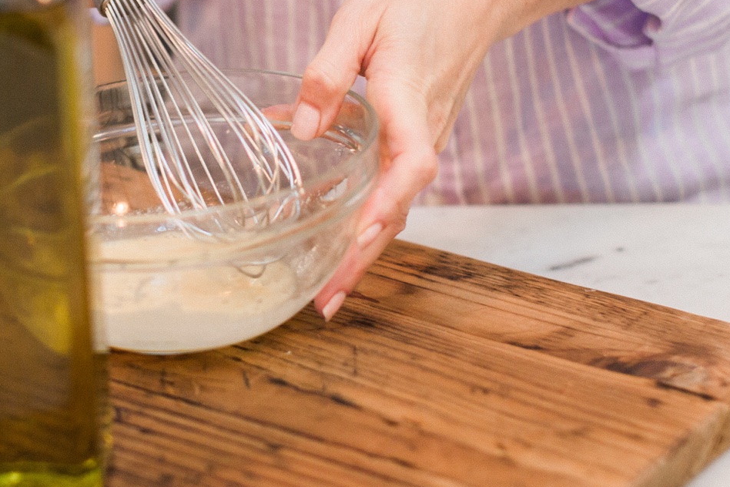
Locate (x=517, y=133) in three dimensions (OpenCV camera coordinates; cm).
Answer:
(10, -7, 105)

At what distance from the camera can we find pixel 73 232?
0.53 meters

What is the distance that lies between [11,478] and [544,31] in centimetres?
56

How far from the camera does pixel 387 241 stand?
27.9 inches

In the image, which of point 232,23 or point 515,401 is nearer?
point 515,401

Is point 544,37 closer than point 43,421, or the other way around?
point 43,421

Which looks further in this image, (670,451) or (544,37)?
(544,37)

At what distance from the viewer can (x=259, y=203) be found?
654 millimetres

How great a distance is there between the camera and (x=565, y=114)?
3.43 feet

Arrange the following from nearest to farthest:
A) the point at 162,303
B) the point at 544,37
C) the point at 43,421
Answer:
1. the point at 43,421
2. the point at 162,303
3. the point at 544,37

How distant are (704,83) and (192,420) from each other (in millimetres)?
547

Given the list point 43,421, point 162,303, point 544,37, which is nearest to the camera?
point 43,421

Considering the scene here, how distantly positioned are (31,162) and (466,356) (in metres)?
0.25

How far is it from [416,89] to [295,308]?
4.6 inches

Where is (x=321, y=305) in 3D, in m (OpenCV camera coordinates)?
(-0.02, 0.03, 0.69)

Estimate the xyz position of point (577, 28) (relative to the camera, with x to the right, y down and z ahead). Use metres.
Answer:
(0.13, -0.13, 0.97)

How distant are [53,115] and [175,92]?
0.96 ft

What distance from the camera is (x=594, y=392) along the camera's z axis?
0.66 metres

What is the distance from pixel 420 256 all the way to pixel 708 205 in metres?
0.24

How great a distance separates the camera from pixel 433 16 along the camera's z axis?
0.76m

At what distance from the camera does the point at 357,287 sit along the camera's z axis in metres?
0.75

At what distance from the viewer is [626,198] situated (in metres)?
1.07

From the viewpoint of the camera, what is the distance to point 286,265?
2.21 ft
